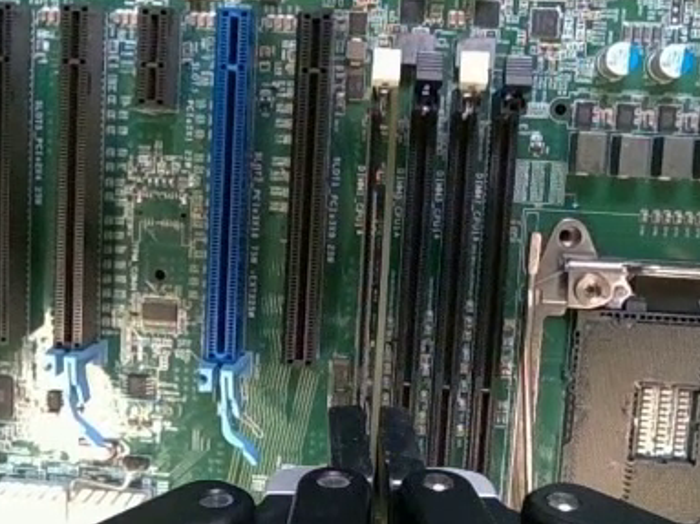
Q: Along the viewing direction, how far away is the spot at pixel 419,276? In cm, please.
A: 18.7
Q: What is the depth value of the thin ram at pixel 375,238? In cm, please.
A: 18.7
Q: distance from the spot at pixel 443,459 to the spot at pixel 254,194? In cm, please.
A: 8.6
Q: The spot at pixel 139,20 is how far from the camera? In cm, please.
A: 17.4
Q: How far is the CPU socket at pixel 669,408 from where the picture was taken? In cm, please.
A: 19.2
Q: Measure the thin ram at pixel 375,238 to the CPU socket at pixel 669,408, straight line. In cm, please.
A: 8.8
